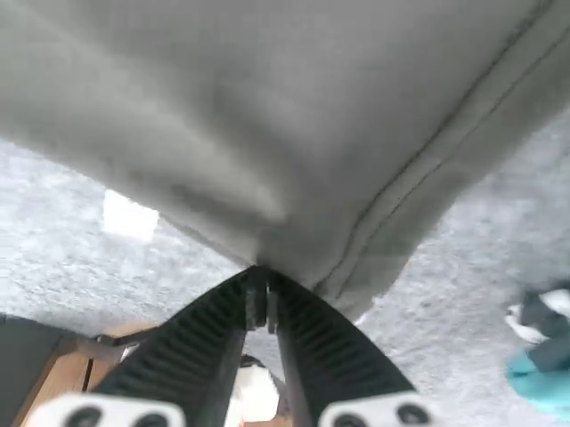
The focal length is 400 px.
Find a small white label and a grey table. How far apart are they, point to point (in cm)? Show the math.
Small white label: pixel (130, 215), depth: about 15.9 cm
Grey table: pixel (499, 266), depth: about 14.4 cm
Gap in the image plane: about 13.9 cm
Depth gap = 15.9 - 14.4 = 1.5 cm
Total distance = sqrt(gap in the image plane^2 + depth gap^2) = sqrt(13.9^2 + 1.5^2) = 14.0 cm
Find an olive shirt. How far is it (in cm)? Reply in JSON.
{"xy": [266, 133], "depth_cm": 11.6}
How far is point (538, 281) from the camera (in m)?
0.147
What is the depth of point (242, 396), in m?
0.257
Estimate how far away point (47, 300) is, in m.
0.232
